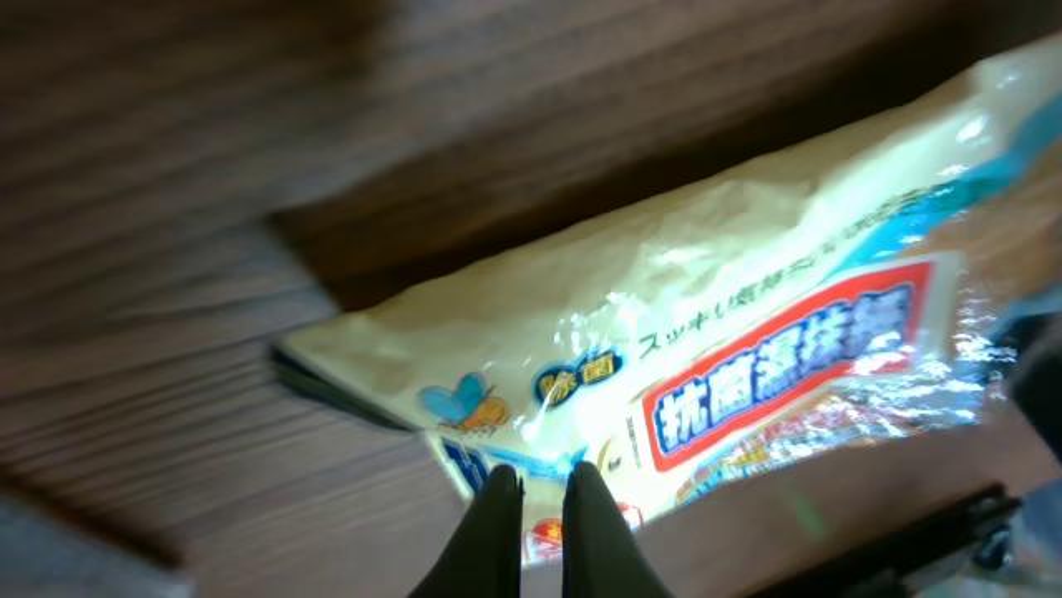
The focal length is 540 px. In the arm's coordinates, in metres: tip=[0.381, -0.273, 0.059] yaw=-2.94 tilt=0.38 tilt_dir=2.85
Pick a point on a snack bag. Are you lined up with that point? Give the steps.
Snack bag: at (747, 326)
Spot straight below the gripper: (488, 390)
Offset right in the picture: about 0.068 m
Offset up in the picture: about -0.001 m
Picture right, in the arm's axes = (cos(yaw), sin(yaw)) = (cos(-2.94), sin(-2.94)) = (-0.980, -0.200)
Picture up, in the arm's axes = (-sin(yaw), cos(yaw)) = (0.200, -0.980)
Move = offset right * picture right + offset up * picture up = 0.068 * (-0.980, -0.200) + (-0.001) * (0.200, -0.980) = (-0.067, -0.013) m
New position = tip + move = (0.381, -0.273) + (-0.067, -0.013) = (0.314, -0.286) m
Distance to move = sqrt((-0.067)^2 + (-0.013)^2) = 0.068 m
Lined up (within 0.02 m)? 0.068 >= 0.02, so no
